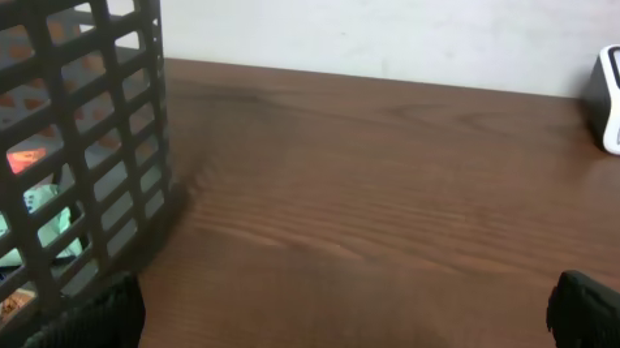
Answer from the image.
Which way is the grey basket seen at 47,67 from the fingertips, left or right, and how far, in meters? For the grey basket seen at 47,67: 0.124 m to the left.
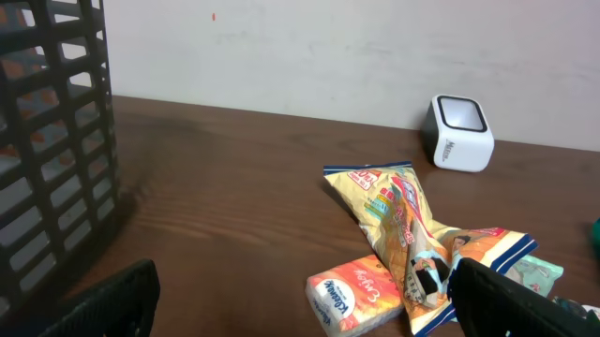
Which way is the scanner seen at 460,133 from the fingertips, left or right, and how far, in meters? For the scanner seen at 460,133: 0.241 m to the right.
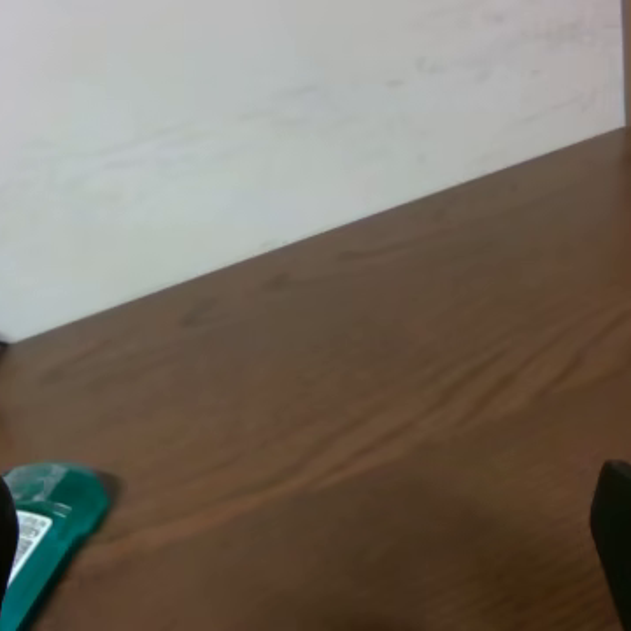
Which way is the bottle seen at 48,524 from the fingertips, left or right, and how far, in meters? For the bottle seen at 48,524: 0.137 m to the left.
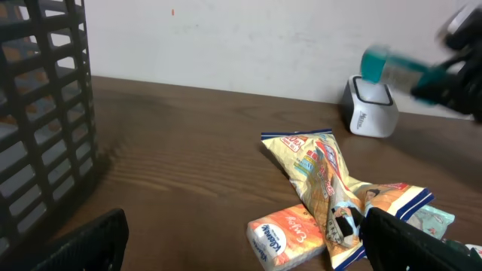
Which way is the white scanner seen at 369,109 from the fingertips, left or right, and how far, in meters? For the white scanner seen at 369,109: 0.238 m to the right.
